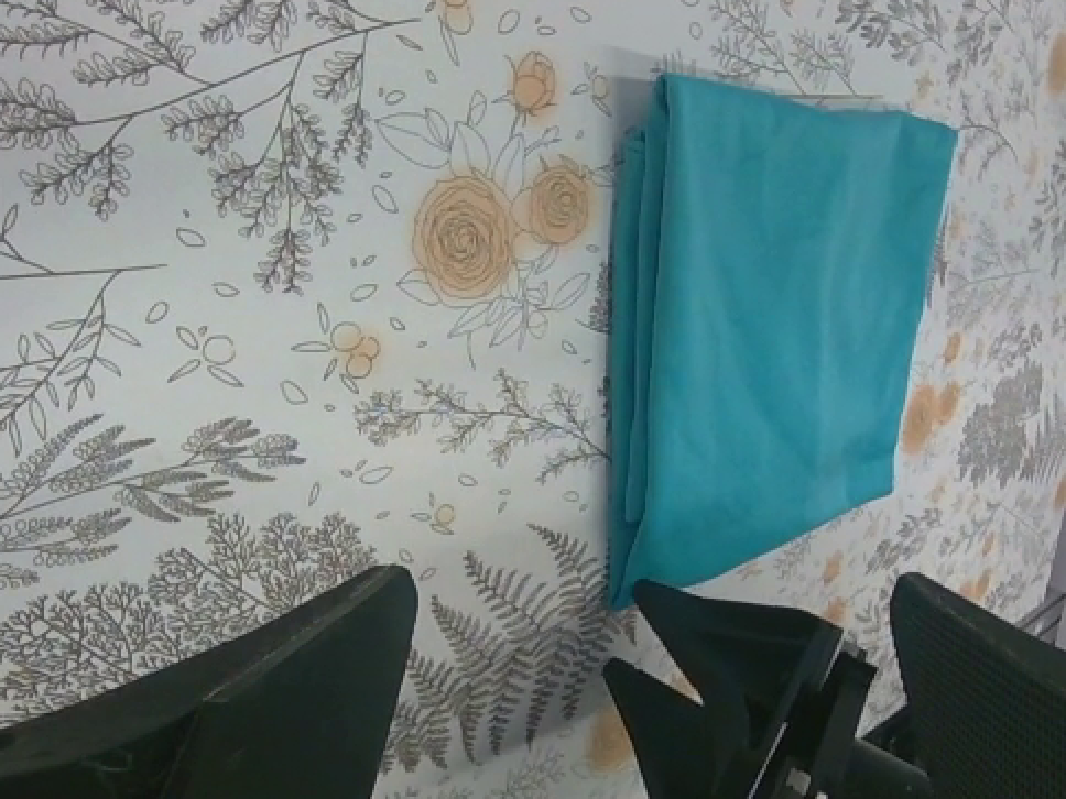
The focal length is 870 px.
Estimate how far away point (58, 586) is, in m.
0.215
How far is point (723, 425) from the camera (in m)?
0.367
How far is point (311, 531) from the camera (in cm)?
26.3
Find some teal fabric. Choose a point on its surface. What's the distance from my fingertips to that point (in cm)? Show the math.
Where the fingertips would meet: at (644, 585), depth ~ 14.9 cm
Teal fabric: at (774, 232), depth ~ 36.4 cm
Ahead = object depth - fingertip depth = 36.4 - 14.9 = 21.5 cm
Right of the fingertips ~ 5.3 cm
Down from the fingertips ~ -12.3 cm
Straight-line distance = sqrt(ahead**2 + right**2 + down**2) = sqrt(21.5**2 + 5.3**2 + (-12.3)**2) = 25.3 cm
